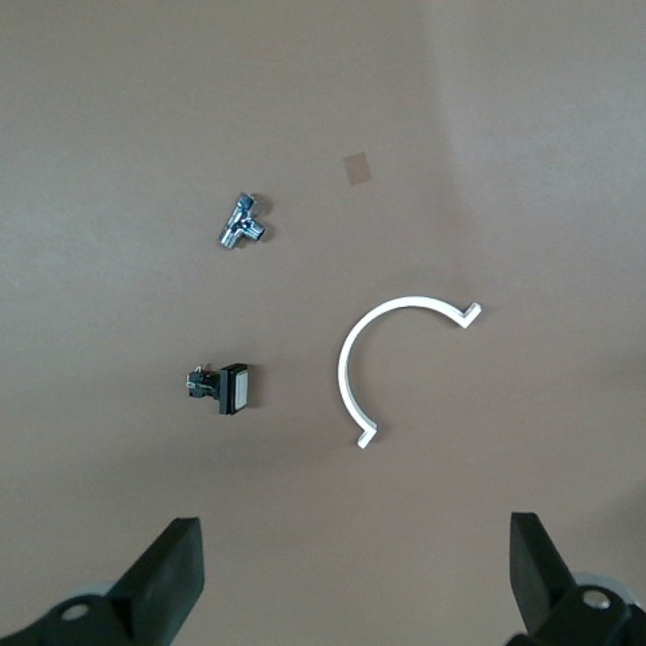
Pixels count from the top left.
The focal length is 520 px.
Prompt: How far do the arm's fingertips sit from the white curved clamp located at 463,319?
Response: About 399 mm from the white curved clamp located at 463,319.

